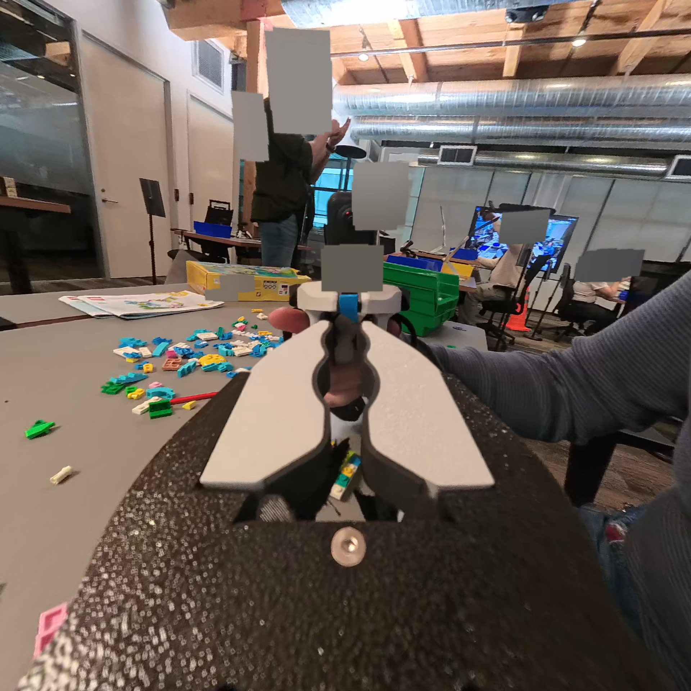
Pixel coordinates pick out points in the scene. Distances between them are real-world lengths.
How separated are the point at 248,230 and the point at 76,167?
182.3cm

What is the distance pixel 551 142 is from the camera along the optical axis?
4249 millimetres

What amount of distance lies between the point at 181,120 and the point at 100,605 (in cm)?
527.2

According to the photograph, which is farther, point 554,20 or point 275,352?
point 554,20

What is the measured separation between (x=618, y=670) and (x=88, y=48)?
488.8cm

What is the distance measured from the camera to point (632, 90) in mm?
3260

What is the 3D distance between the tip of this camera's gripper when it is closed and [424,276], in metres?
0.476

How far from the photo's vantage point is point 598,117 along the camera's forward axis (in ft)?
12.011

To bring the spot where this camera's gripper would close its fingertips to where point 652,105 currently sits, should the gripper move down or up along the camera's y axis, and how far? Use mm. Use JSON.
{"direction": "up", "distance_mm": 2733}

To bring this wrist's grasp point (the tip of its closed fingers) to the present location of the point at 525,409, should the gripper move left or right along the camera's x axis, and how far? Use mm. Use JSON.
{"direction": "right", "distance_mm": 196}

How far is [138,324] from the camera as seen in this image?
0.443 meters

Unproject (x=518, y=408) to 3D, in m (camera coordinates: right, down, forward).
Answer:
(0.188, 0.069, 0.317)

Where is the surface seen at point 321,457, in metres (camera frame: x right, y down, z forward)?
(-0.006, 0.027, 0.070)

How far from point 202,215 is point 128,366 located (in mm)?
5026

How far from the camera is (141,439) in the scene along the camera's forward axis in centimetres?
22.5

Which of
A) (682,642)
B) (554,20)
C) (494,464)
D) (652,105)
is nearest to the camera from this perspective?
(494,464)

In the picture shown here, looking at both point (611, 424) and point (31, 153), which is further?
point (31, 153)

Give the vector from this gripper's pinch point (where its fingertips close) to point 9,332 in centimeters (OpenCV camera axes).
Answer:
(-41.3, -0.6, 21.2)

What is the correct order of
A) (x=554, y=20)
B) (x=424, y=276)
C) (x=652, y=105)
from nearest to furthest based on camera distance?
(x=424, y=276) → (x=554, y=20) → (x=652, y=105)

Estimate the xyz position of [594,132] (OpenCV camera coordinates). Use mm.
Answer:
(3340, -2856, 3896)

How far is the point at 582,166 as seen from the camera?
4.900m

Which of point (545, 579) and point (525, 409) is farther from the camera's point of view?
point (525, 409)

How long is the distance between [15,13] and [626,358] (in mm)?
4696

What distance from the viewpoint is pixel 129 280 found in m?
3.688

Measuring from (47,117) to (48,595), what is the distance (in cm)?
443.7

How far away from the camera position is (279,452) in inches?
2.74

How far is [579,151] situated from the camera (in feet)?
16.004
